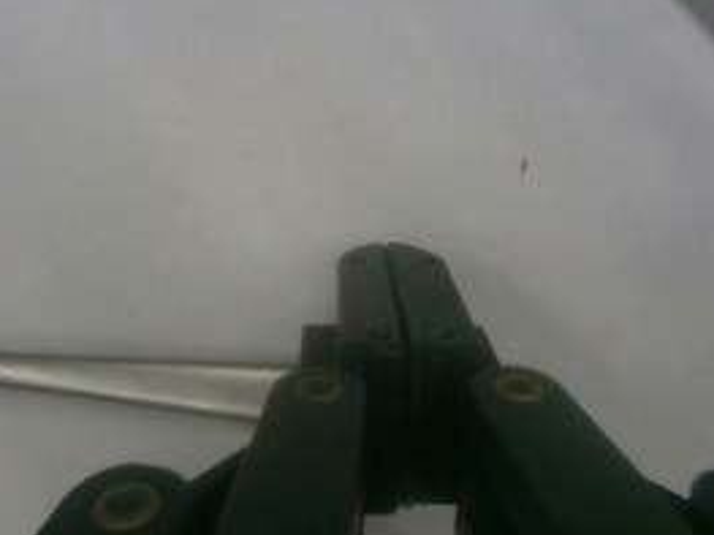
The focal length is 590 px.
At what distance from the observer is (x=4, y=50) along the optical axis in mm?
122

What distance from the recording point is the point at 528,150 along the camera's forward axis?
11.7 centimetres

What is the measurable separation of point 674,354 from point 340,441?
78 mm

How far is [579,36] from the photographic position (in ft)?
0.395

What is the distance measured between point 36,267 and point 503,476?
9.8 centimetres

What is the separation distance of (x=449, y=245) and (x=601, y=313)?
0.031 metres

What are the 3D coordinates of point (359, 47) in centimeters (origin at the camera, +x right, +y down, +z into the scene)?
(0.0, -4.6, 12.1)

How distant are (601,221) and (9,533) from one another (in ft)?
0.416

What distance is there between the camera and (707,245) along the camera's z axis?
0.374 ft

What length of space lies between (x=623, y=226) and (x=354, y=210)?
5.2 centimetres

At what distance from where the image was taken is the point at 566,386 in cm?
11.1

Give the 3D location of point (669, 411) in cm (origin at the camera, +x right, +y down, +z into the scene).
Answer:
(5.7, 2.6, 11.0)

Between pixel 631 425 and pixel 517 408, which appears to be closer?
pixel 517 408

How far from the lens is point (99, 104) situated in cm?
12.0

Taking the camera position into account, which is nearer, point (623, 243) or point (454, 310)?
point (454, 310)

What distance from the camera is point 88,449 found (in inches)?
4.35

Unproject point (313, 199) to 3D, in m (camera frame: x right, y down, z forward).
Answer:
(-0.009, -0.013, 0.117)

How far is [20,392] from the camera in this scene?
0.368ft

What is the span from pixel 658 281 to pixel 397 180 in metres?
0.053

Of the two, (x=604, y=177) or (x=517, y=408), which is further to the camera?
(x=604, y=177)

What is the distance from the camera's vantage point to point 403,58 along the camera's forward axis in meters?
0.120
